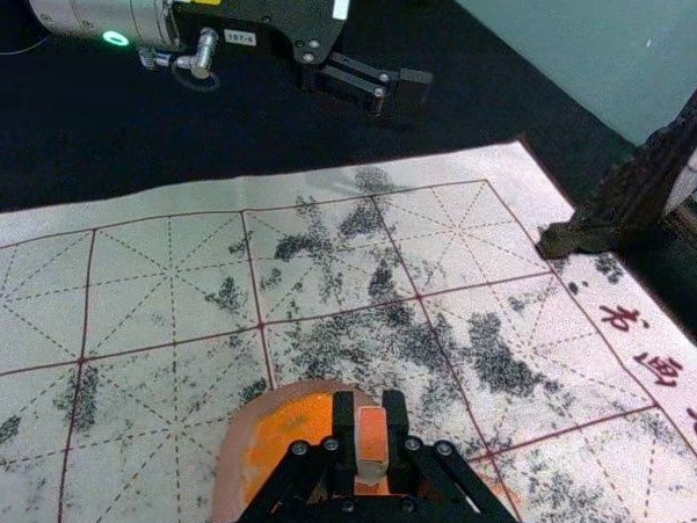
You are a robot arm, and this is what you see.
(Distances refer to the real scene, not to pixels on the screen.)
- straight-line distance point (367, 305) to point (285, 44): 16cm.
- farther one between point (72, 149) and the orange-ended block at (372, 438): Point (72, 149).
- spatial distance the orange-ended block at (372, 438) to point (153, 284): 20cm.
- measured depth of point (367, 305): 28cm.
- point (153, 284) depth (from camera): 28cm.
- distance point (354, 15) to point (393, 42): 9cm.
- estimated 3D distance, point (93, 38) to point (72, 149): 13cm.
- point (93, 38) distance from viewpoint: 27cm.
